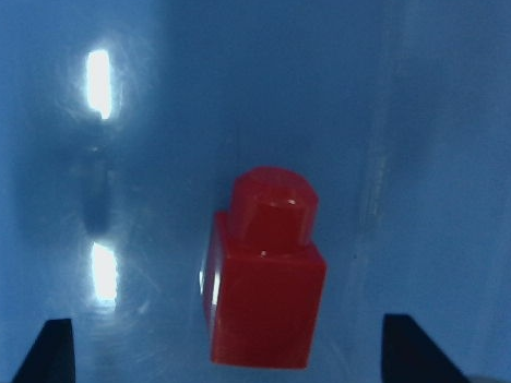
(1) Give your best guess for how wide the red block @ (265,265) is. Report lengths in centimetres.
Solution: 3.8 cm
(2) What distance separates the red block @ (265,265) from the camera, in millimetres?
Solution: 152 mm
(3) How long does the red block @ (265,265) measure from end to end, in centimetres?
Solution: 6.3 cm
